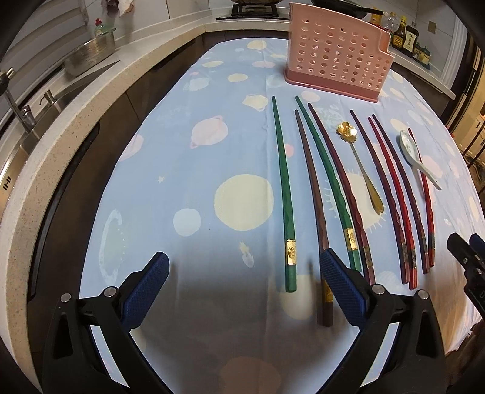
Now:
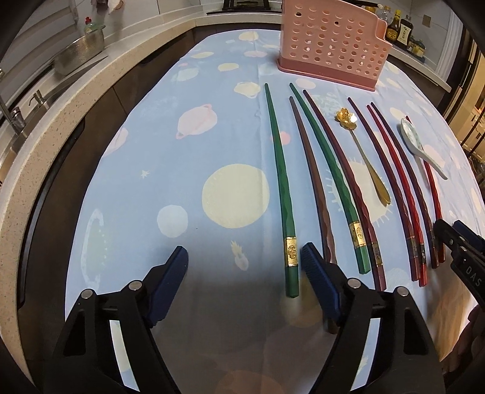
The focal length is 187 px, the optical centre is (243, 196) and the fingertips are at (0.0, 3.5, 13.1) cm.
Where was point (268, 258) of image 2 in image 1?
[271, 257]
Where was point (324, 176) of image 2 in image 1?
[323, 187]
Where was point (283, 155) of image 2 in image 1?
[287, 166]
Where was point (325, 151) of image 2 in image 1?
[325, 163]
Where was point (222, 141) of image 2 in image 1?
[232, 152]
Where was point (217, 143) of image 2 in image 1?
[227, 154]
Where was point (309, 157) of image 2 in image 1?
[310, 168]
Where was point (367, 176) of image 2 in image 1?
[363, 186]
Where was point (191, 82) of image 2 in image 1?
[202, 92]
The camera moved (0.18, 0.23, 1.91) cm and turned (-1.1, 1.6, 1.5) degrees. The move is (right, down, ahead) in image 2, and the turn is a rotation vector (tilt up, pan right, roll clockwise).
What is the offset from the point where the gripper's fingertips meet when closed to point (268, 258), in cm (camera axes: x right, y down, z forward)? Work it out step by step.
Match in image 1: (271, 257)
Lens distortion: small
With the camera's turn undone = (271, 257) rotated by (1.1, -1.6, -1.5) degrees = (267, 252)
Disparity in y = 252 - 258 = -6 px, too small to triangulate
Depth ~ 11.6 cm
Right of the camera ~ 1.7 cm
Down from the camera ~ 4.0 cm
From the fingertips = (right, down, depth) - fingertips = (1.7, 4.0, 11.6) - (0.0, 3.5, 13.1) = (1.7, 0.5, -1.5) cm
Would closing now pinch that exact spot? yes
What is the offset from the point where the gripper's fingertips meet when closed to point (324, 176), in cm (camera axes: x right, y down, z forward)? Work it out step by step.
Match in image 1: (323, 187)
Lens distortion: small
With the camera's turn undone = (323, 187) rotated by (1.1, -1.6, -1.5) degrees = (317, 182)
Disparity in x = 317 - 324 = -7 px, too small to triangulate
Depth ~ 14.5 cm
Right of the camera ~ 6.8 cm
Down from the camera ~ -1.7 cm
From the fingertips = (right, down, depth) - fingertips = (6.8, -1.7, 14.5) - (0.0, 3.5, 13.1) = (6.8, -5.2, 1.4) cm
Would closing now pinch that exact spot? no
